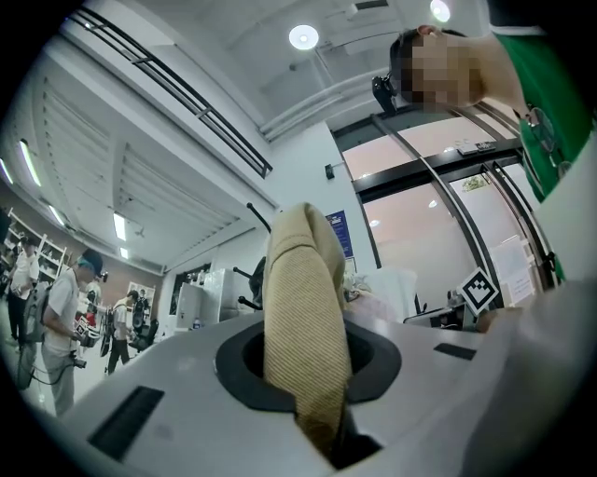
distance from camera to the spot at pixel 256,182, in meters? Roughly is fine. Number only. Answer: 1.55
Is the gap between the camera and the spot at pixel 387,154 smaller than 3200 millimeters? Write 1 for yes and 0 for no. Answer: 1
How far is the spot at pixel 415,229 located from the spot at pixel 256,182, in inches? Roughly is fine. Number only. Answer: 70
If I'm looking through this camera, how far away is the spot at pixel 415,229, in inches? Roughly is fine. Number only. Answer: 46
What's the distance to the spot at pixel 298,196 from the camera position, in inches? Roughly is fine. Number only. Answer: 67
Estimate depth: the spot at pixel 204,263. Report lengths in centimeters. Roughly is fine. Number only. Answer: 292
